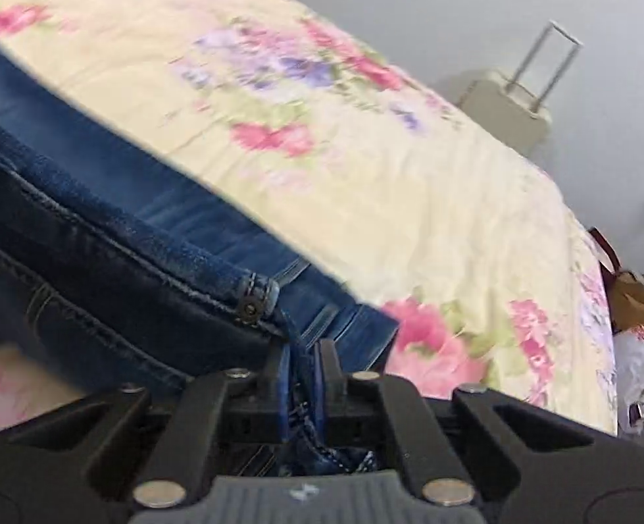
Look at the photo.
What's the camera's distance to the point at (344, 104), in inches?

31.9 inches from the camera.

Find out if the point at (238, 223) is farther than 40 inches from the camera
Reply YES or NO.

NO

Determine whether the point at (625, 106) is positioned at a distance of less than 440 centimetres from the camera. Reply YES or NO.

YES

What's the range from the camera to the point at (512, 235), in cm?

Somewhere near 77.1 centimetres.

